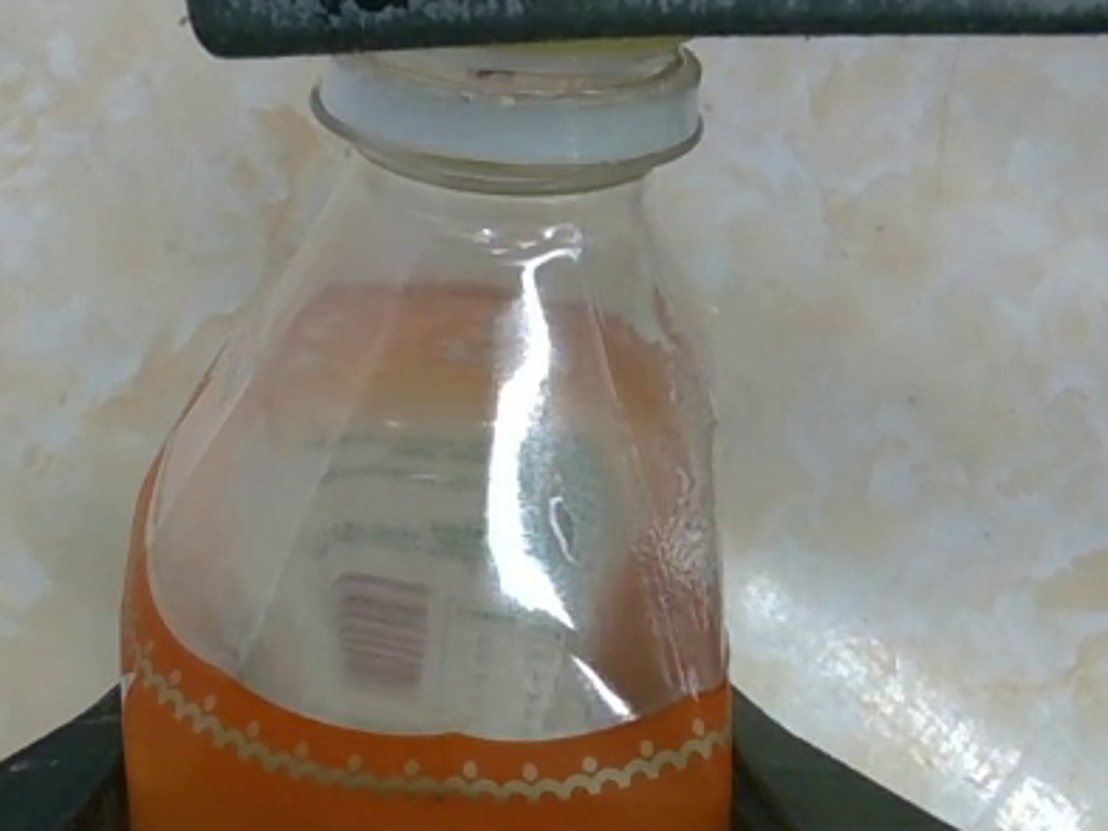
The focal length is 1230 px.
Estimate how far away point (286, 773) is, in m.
0.090
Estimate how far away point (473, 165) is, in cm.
9.0
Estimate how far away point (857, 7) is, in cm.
7.6
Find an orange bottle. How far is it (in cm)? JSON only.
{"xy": [428, 696], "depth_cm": 8.9}
